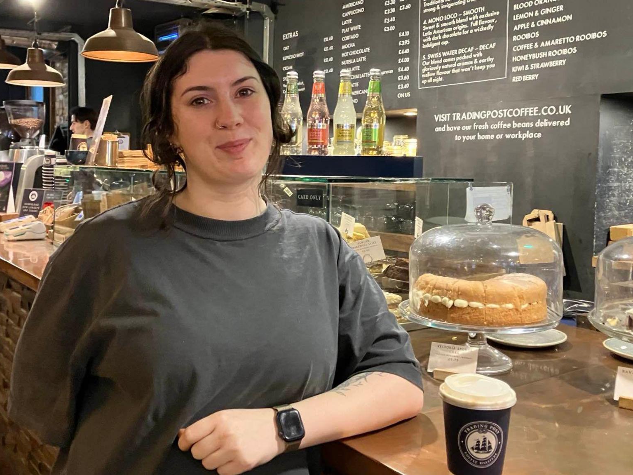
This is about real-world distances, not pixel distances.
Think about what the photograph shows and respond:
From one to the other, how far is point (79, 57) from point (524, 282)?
312 inches

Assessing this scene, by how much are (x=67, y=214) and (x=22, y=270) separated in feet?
3.00

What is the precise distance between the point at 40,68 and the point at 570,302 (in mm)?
4064

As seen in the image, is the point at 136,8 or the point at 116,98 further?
the point at 116,98

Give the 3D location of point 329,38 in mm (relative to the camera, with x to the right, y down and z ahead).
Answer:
(111, -1704, 5515)

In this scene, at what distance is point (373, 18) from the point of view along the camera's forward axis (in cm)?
504

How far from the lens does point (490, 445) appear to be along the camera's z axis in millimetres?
967

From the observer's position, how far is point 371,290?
4.57 feet

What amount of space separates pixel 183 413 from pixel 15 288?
1868 millimetres

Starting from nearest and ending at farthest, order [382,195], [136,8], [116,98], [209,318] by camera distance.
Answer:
1. [209,318]
2. [382,195]
3. [136,8]
4. [116,98]

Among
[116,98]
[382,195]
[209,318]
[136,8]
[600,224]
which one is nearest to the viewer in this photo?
[209,318]

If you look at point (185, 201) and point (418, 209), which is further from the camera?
point (418, 209)

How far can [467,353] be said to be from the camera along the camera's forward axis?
1487 mm

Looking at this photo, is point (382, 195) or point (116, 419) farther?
point (382, 195)

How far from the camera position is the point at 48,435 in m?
1.23

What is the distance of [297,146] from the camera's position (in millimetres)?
2535

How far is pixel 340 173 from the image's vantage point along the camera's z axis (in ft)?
7.05

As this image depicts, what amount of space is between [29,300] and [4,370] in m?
0.66

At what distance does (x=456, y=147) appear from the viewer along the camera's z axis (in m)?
4.44

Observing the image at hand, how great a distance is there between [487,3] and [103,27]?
5479 millimetres

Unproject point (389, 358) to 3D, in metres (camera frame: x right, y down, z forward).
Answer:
(0.15, 0.24, 1.31)

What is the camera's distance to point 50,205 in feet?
12.4

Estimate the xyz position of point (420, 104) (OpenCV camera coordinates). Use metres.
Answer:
(0.76, -0.97, 4.68)
